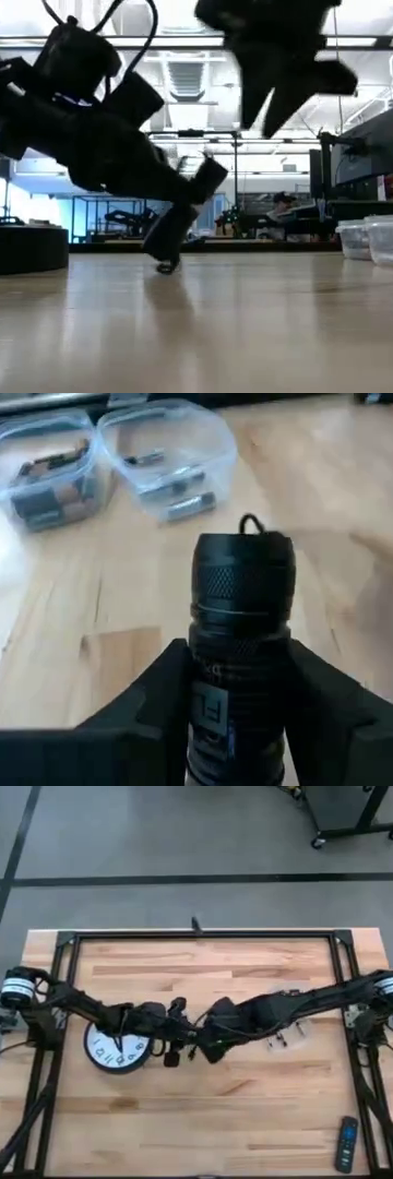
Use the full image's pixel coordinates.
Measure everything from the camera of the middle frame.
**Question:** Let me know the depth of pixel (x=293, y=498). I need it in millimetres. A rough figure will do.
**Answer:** around 292 mm

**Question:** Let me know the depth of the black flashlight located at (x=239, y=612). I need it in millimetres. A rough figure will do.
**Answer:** around 82 mm

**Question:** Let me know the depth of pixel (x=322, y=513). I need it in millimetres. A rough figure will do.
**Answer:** around 273 mm

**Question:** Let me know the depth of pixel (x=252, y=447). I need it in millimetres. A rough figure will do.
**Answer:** around 366 mm

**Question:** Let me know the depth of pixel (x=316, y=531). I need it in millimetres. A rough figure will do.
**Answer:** around 257 mm

